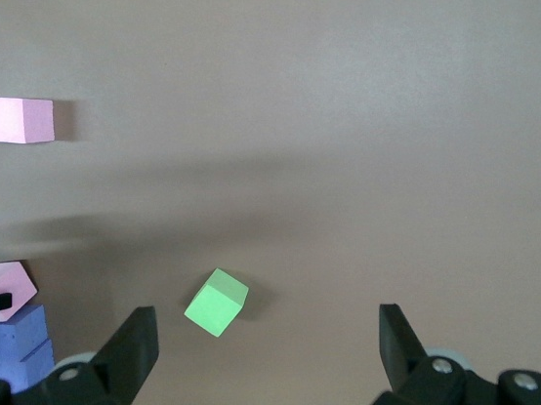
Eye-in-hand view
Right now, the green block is 39 cm from the gripper tips.
